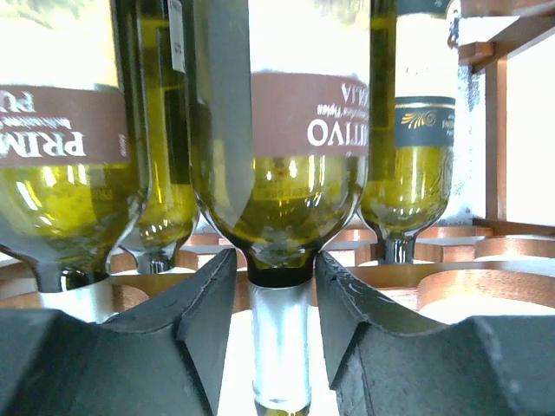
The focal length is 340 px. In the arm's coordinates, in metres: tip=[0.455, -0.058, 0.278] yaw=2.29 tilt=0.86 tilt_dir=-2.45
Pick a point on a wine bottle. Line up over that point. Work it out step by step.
Wine bottle: pixel (280, 110)
Going straight down, the gripper lands at: (274, 254)
Error right in the image ≈ 0.000 m
Error up in the image ≈ 0.052 m
Image right, in the arm's axes = (cos(yaw), sin(yaw)) = (cos(2.29), sin(2.29)) = (-0.659, 0.752)
Image up, in the arm's axes = (-sin(yaw), cos(yaw)) = (-0.752, -0.659)
Move = error right · image right + error up · image up = 0.000 · (-0.659, 0.752) + 0.052 · (-0.752, -0.659) = (-0.039, -0.034) m
New position = tip + move = (0.455, -0.058) + (-0.039, -0.034) = (0.416, -0.092) m
Length of the move = √((-0.039)² + (-0.034)²) = 0.052 m
Lined up to begin with (within 0.02 m)? 0.052 ≥ 0.02, so no
